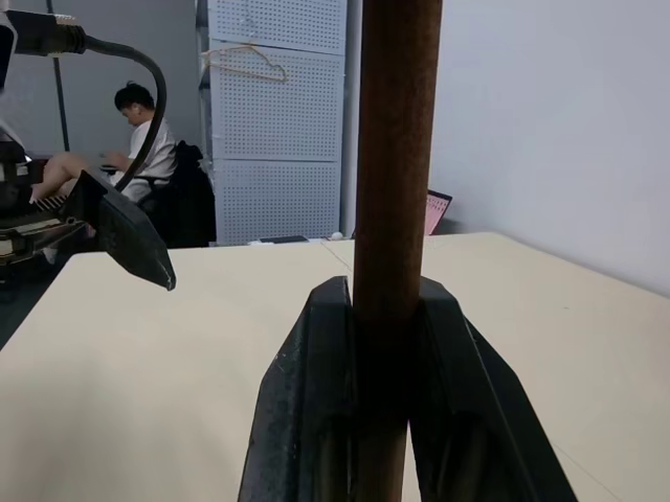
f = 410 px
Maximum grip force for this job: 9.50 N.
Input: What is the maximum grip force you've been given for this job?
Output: 9.50 N
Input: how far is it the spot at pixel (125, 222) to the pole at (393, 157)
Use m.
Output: 0.146 m
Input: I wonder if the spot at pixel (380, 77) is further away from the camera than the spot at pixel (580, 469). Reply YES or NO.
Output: NO
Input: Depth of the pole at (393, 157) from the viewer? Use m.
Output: 0.067 m
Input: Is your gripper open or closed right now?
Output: Closed around a brown rod
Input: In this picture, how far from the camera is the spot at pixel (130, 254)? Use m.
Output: 0.173 m
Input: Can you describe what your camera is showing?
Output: Black gripper fingers hold an upright brown rod over a pale tabletop, with another black gripper part at the left and a seated person in a white shirt near a pegboard panel in the background.
